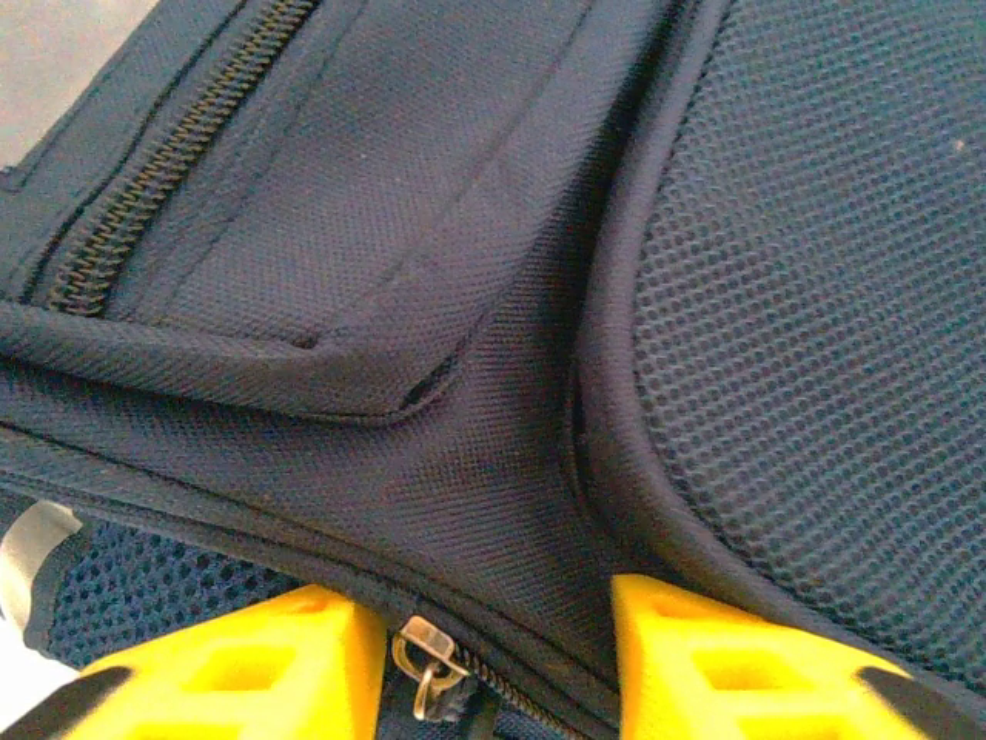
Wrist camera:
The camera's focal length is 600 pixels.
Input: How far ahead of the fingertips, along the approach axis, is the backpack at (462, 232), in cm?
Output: 1.6 cm
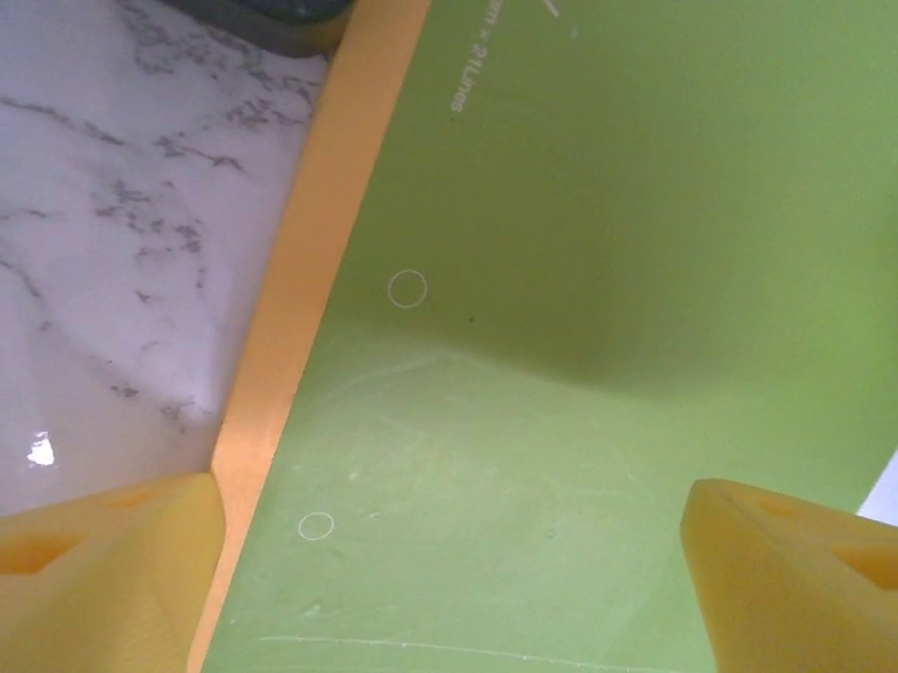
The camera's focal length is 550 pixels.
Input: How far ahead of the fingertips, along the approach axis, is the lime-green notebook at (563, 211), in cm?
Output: 2.5 cm
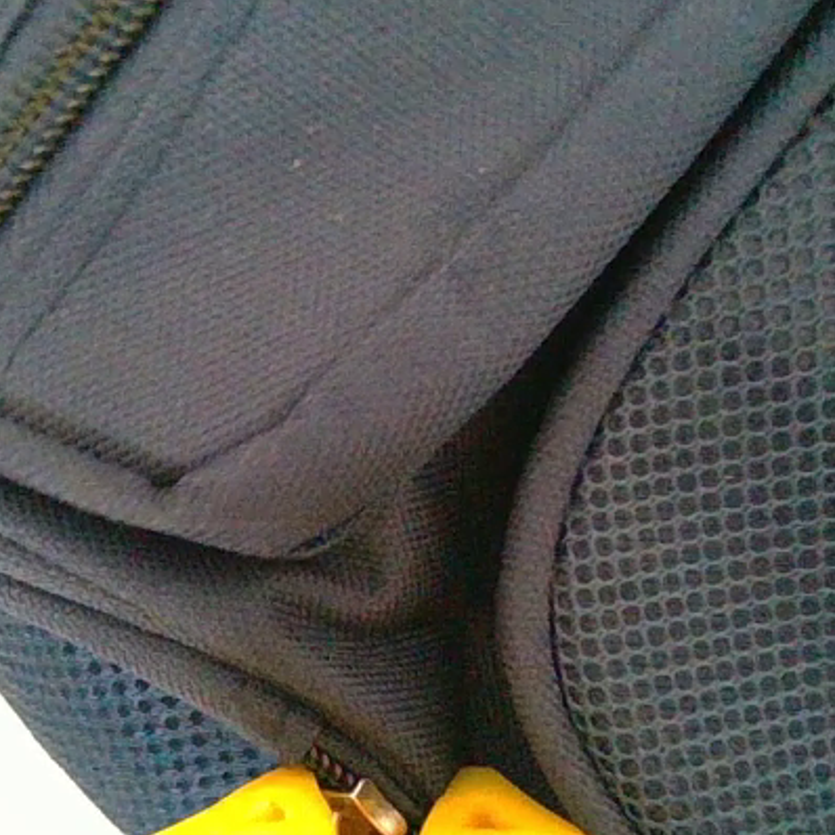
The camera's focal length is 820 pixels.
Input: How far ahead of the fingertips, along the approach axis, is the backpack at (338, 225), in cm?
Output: 1.3 cm
